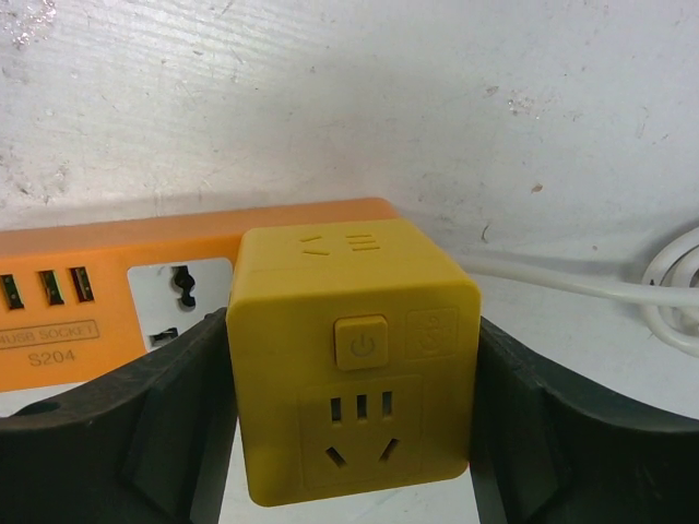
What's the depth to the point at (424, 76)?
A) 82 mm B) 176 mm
B
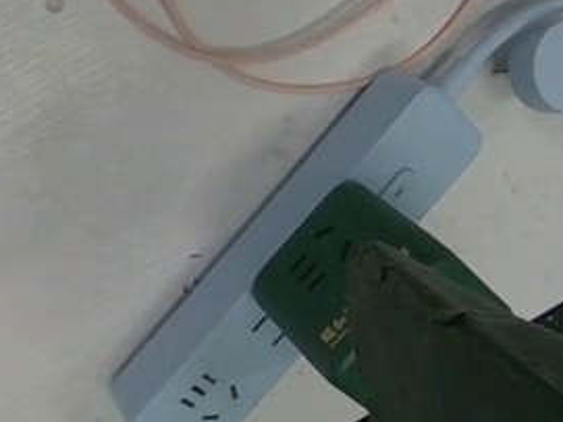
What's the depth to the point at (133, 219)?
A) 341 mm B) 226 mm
A
